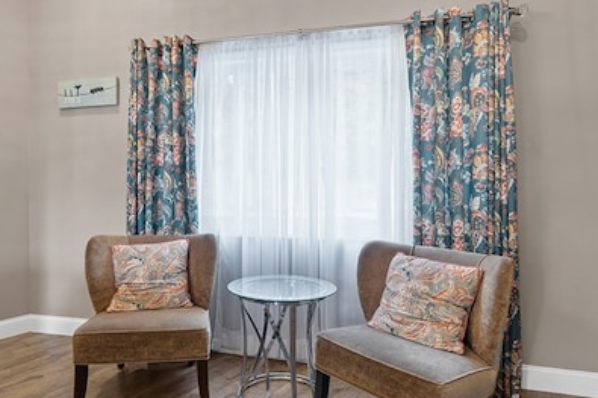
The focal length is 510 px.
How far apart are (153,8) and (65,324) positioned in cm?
248

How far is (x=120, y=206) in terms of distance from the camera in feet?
12.0

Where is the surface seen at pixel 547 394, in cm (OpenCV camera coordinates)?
(135, 107, 301)

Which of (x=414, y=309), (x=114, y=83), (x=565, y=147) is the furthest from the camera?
(x=114, y=83)

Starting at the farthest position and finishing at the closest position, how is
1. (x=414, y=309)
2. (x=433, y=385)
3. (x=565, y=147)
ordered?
(x=565, y=147)
(x=414, y=309)
(x=433, y=385)

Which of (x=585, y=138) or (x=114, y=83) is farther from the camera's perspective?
(x=114, y=83)

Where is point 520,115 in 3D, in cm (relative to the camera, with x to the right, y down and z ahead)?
(123, -47, 300)

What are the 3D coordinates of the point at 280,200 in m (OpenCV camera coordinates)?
(-0.13, 0.01, 3.34)

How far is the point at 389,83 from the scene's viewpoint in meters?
3.12

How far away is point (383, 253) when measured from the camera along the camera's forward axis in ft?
9.31

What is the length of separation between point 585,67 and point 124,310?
2868mm

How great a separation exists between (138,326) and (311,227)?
4.06 ft

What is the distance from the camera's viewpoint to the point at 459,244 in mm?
2943

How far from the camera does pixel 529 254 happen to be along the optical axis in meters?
3.03

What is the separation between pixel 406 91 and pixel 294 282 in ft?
4.30

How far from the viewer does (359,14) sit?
3194 mm

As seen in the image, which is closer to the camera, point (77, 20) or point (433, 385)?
point (433, 385)

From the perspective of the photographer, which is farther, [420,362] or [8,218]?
[8,218]

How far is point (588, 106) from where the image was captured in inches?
115

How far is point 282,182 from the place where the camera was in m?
3.33

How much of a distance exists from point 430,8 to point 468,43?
0.35 meters

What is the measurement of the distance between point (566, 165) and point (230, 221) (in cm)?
202

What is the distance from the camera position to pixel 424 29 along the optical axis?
3.02m
